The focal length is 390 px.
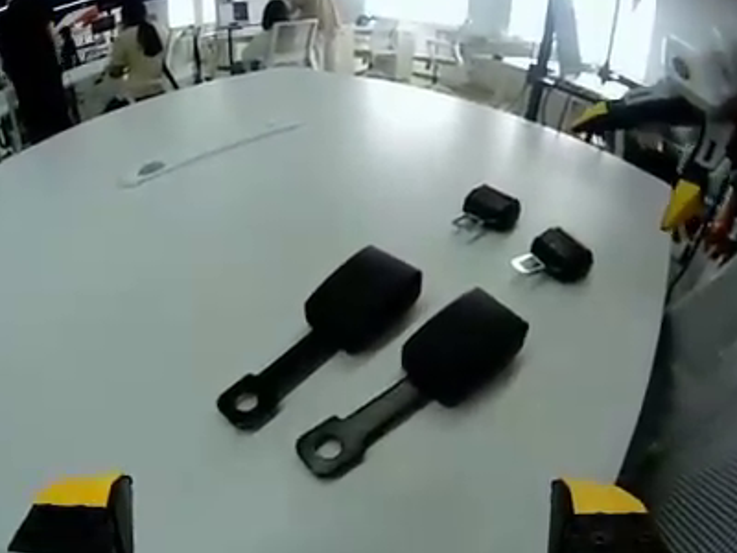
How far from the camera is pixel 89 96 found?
1.673 meters

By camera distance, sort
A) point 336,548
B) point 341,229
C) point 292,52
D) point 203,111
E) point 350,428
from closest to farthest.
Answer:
1. point 336,548
2. point 350,428
3. point 341,229
4. point 203,111
5. point 292,52

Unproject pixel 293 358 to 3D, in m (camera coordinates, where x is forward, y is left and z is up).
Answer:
(0.230, 0.045, -0.050)

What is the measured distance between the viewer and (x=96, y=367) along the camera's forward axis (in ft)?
0.683

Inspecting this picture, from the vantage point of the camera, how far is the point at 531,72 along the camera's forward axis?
0.851m

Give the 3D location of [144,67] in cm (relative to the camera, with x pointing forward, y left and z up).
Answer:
(160.4, 115.9, 113.3)

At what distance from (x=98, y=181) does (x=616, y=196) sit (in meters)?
0.711

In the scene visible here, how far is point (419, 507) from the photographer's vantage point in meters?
0.168

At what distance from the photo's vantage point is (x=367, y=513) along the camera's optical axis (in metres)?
0.165

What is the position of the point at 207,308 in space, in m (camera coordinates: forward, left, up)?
(0.260, 0.114, -0.023)

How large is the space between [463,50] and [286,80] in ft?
10.943

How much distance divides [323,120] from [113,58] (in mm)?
1983

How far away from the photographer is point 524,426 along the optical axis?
0.672 ft

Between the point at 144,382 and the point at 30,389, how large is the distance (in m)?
0.094

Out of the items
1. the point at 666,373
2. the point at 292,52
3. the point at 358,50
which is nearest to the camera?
the point at 666,373

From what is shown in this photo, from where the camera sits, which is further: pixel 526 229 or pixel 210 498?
pixel 526 229

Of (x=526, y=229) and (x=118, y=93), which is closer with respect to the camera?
(x=526, y=229)

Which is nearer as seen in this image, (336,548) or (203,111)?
(336,548)

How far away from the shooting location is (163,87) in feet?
5.463

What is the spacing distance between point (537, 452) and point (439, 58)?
4.152 m

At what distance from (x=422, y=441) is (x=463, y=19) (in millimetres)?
4190

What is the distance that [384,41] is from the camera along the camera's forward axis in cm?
357.3

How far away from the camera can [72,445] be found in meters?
0.164
